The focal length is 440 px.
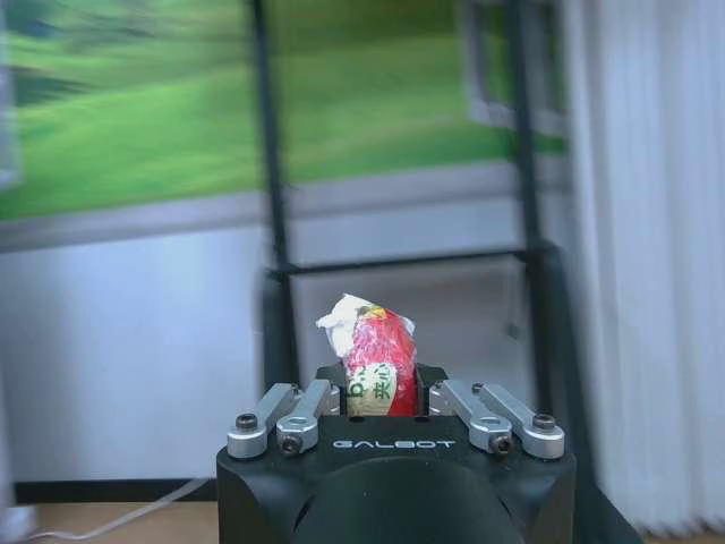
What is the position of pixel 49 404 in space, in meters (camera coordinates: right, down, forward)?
(-0.833, 0.353, 1.191)

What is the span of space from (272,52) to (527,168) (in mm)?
576

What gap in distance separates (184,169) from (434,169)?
61.3 centimetres

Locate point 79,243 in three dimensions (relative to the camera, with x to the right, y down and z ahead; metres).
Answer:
(-0.723, -0.081, 1.150)

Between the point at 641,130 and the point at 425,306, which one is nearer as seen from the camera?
the point at 641,130

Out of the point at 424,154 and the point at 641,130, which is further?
the point at 424,154

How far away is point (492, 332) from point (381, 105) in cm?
58.2

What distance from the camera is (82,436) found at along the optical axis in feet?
3.88

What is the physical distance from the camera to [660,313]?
821 mm

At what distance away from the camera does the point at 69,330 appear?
1.17 metres

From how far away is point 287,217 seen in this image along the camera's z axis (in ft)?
3.06

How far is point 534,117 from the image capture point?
2.856ft

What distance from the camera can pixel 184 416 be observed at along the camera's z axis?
1.14 m

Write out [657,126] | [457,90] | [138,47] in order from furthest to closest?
[138,47] → [457,90] → [657,126]

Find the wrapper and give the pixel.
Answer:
(373, 366)

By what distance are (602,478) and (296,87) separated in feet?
3.49

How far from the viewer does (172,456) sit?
114.9 cm

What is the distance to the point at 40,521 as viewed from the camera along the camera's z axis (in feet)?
3.60
